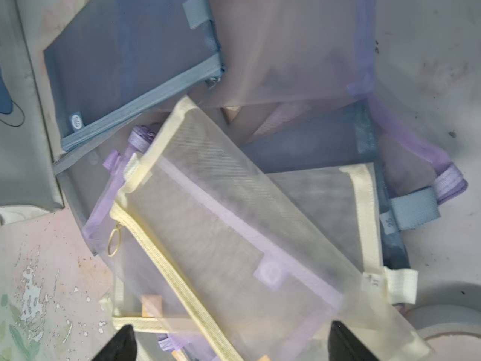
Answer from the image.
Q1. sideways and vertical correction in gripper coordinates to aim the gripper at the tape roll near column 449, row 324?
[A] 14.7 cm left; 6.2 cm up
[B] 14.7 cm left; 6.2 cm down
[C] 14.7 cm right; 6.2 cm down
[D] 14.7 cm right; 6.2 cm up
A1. C

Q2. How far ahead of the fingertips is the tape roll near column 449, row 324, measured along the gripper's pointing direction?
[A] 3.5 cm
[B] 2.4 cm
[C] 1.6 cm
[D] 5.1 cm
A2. D

